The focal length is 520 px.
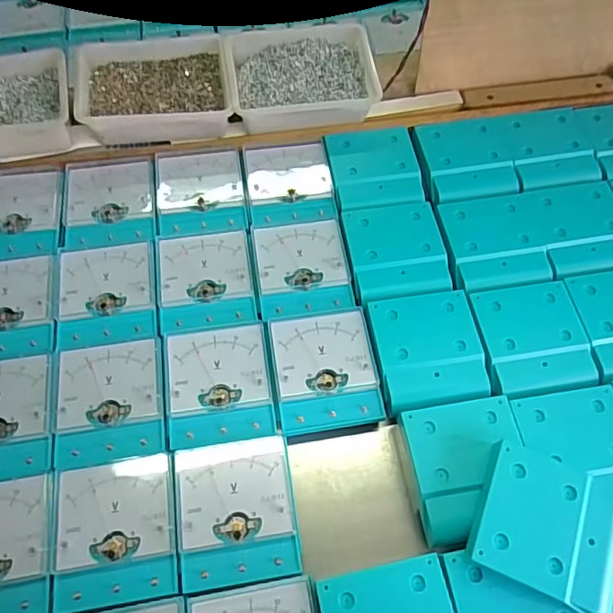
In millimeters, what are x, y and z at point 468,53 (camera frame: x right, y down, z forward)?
(194, -302, 621)

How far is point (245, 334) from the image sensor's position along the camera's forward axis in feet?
1.690

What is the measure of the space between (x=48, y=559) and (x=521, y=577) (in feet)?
1.229

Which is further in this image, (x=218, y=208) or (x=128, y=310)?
(x=218, y=208)

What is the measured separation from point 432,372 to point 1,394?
1.329 ft

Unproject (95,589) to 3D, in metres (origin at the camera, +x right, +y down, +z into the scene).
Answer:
(-0.170, 0.227, 0.418)

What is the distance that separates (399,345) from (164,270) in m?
0.254

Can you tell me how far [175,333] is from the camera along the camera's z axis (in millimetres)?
515

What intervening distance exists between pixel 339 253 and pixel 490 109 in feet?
0.922

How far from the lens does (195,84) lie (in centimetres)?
60.9

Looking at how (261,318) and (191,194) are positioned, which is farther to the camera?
(191,194)

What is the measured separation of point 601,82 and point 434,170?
0.265 metres

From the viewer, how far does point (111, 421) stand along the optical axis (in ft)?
1.566

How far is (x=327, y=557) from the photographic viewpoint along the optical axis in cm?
46.0

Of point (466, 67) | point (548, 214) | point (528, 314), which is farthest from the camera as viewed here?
point (466, 67)

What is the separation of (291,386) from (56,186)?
1.173 ft

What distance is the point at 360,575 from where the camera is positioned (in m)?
0.419

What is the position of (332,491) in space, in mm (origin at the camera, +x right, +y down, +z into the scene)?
(24, 172, 483)

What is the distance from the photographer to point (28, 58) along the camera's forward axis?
1.985 ft

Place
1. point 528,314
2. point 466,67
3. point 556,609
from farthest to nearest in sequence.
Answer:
point 466,67 → point 528,314 → point 556,609

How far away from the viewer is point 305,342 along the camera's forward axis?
512mm

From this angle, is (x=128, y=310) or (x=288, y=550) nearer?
(x=288, y=550)

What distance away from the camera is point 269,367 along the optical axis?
50.0 cm
